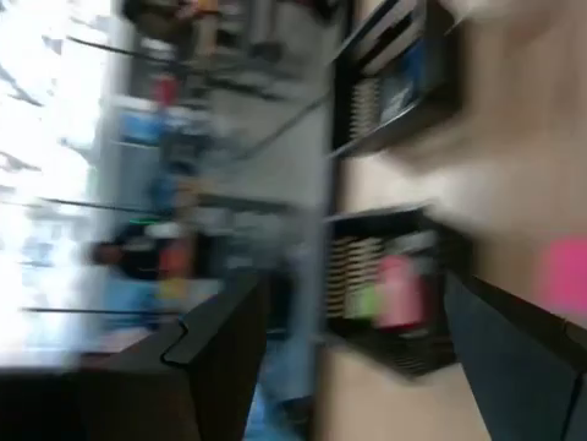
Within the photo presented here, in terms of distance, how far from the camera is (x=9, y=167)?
3298mm

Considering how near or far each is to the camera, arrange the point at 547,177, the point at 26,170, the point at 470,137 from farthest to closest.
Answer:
the point at 26,170 > the point at 470,137 > the point at 547,177

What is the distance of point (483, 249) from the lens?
0.841ft

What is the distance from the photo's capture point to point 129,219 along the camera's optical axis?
349.9cm

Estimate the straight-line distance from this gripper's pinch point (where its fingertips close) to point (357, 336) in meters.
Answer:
0.243

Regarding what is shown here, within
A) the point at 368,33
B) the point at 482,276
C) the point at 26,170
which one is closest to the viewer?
the point at 482,276

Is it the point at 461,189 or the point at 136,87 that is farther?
the point at 136,87

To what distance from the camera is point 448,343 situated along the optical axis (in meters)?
0.242

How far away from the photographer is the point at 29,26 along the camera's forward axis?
131.61 inches

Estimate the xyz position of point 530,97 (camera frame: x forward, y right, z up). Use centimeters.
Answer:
(23.4, 14.6, 7.6)

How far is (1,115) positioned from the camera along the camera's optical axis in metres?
3.290

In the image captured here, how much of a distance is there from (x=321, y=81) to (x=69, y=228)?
7.789ft

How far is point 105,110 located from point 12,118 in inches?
26.93

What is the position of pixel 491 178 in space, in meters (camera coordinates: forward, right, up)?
(0.257, 0.132, 0.028)

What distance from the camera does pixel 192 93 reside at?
364.5 cm

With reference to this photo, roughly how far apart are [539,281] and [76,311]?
3.689m

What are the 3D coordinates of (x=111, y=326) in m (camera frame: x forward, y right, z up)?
(3.272, -1.460, -0.855)

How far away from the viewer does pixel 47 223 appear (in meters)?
3.336

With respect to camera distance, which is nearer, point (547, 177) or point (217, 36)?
point (547, 177)

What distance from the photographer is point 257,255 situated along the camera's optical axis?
10.695ft

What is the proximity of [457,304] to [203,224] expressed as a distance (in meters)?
3.215

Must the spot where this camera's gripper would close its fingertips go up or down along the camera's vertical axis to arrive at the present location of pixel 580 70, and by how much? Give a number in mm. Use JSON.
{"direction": "up", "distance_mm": 102}

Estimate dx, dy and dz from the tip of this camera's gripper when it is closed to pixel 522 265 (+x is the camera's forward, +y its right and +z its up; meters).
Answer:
(0.118, 0.120, -0.007)

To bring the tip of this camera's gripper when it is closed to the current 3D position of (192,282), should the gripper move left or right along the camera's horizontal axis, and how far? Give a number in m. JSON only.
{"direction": "left", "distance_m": 0.796}

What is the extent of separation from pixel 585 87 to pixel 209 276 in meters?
3.110

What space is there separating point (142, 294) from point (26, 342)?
3.076 feet

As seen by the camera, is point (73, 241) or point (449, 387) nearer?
point (449, 387)
